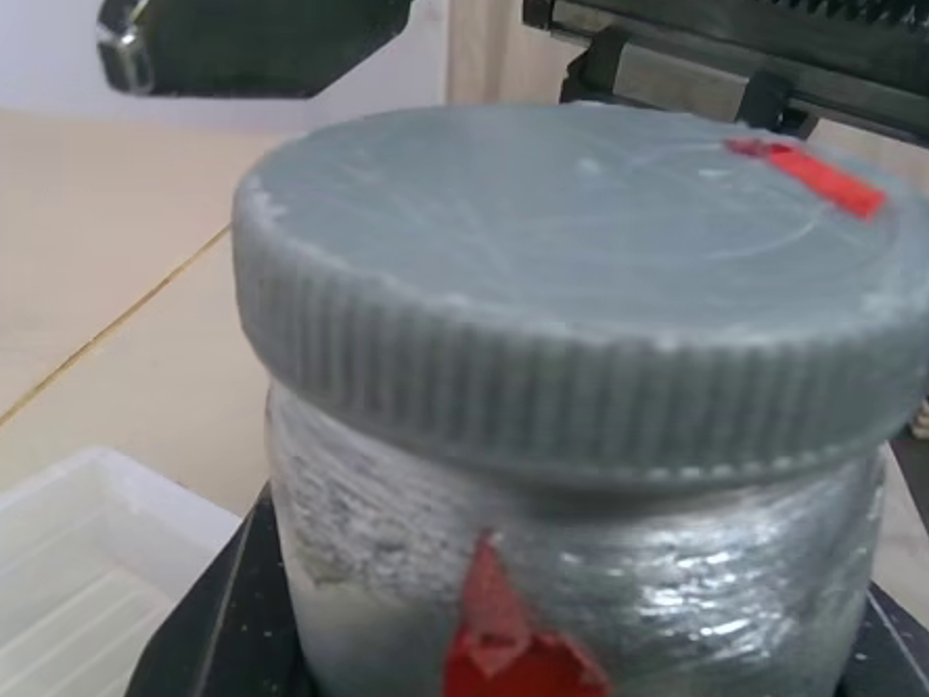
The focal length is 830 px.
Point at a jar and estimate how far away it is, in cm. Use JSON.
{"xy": [484, 348], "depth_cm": 5.0}
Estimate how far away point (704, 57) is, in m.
0.106
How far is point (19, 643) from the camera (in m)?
0.234
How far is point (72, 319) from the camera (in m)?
0.402
